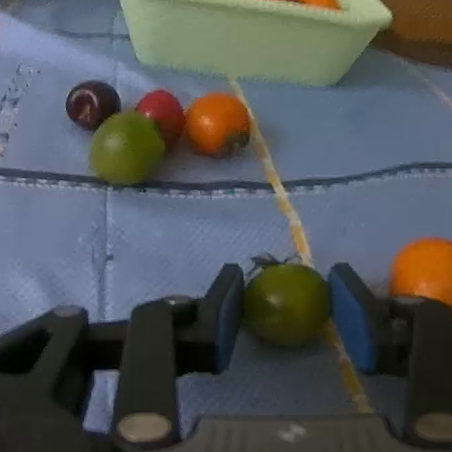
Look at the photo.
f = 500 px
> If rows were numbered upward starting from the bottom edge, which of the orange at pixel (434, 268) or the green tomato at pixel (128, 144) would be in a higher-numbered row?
the green tomato
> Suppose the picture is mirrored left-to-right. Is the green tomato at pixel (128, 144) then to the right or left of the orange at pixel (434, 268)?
right
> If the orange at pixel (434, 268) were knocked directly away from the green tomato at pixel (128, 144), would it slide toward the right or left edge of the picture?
right
